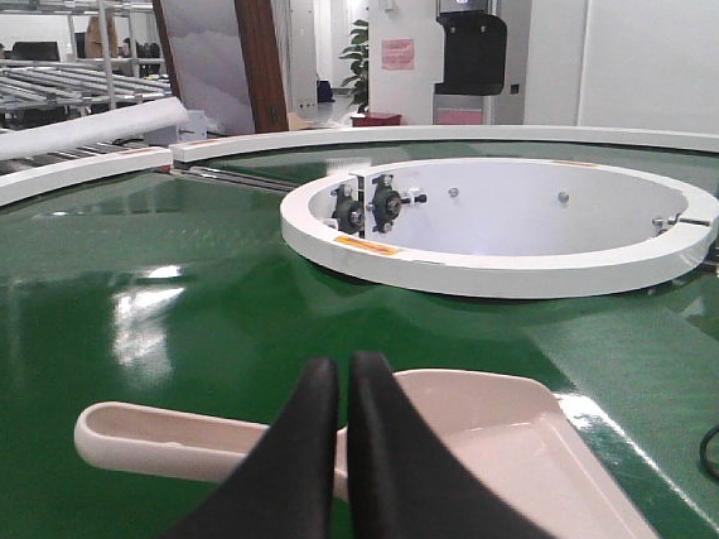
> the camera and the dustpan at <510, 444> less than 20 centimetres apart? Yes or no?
no
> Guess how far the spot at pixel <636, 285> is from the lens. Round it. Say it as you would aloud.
sixty-four centimetres
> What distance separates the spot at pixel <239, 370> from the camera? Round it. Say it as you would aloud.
fifty-one centimetres
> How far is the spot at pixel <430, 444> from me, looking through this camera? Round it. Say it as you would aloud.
nine centimetres
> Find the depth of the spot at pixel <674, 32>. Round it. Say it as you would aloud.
three hundred twenty-four centimetres
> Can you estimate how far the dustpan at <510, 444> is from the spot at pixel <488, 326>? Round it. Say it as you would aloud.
eighteen centimetres
